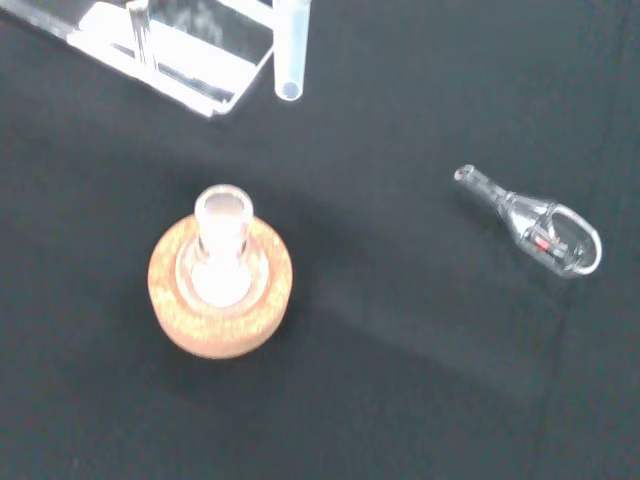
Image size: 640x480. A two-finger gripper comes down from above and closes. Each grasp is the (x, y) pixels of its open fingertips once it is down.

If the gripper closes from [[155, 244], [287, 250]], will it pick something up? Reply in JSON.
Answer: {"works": true}

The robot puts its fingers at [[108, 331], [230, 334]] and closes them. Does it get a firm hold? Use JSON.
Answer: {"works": false, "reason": "slips"}

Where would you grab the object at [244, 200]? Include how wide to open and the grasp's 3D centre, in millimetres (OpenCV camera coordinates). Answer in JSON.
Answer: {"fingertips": [[154, 212], [291, 220]], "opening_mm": 69, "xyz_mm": [-51, -13, 314]}

